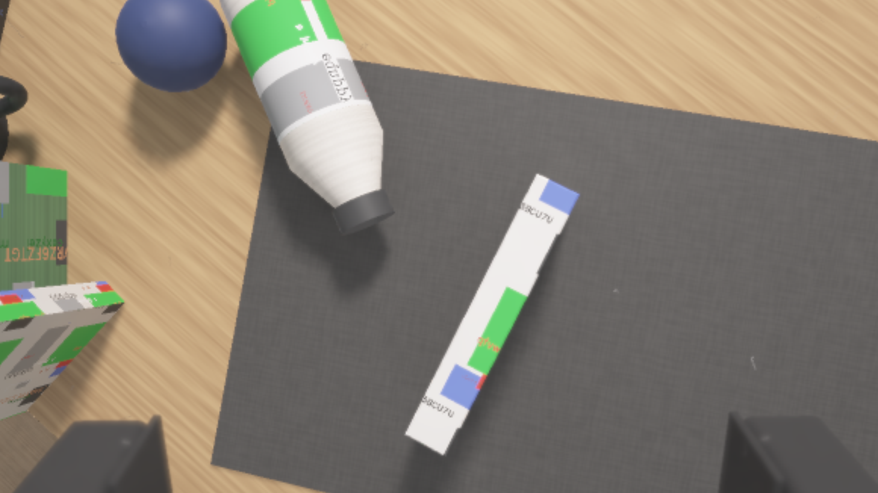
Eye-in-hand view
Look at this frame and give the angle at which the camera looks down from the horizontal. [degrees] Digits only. 82
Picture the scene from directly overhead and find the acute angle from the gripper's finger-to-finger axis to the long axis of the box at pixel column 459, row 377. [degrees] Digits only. 63
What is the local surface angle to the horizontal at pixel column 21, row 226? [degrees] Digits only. 90
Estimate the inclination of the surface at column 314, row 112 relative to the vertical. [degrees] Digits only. 85
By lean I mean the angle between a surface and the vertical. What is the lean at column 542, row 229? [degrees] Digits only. 90
